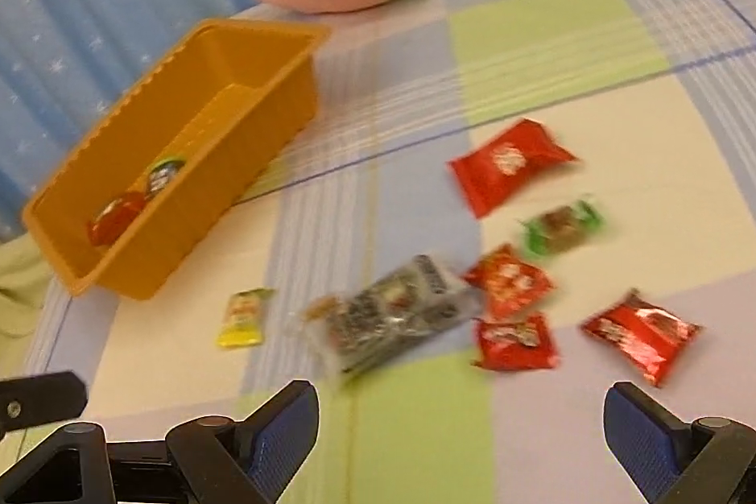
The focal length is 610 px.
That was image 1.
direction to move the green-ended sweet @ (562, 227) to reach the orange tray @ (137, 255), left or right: left
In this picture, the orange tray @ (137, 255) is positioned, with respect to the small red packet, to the left.
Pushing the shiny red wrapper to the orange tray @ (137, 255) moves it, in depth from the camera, farther
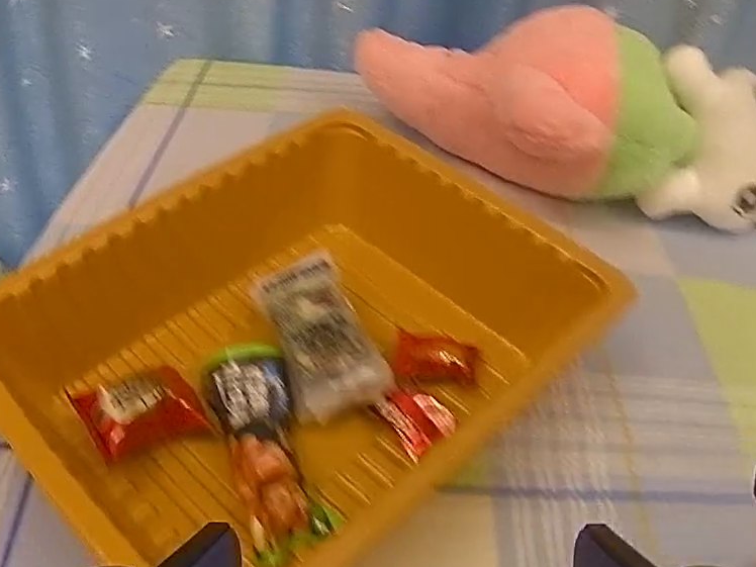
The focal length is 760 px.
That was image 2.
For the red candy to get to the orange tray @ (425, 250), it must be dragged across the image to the right.
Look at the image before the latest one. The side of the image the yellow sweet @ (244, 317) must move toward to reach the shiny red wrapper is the right.
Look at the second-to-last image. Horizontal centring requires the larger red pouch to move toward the left.
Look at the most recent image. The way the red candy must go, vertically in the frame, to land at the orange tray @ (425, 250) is up.
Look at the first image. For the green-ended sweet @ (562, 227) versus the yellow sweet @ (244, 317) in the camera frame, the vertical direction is up.
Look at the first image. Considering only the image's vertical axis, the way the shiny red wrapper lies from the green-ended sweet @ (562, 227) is down.
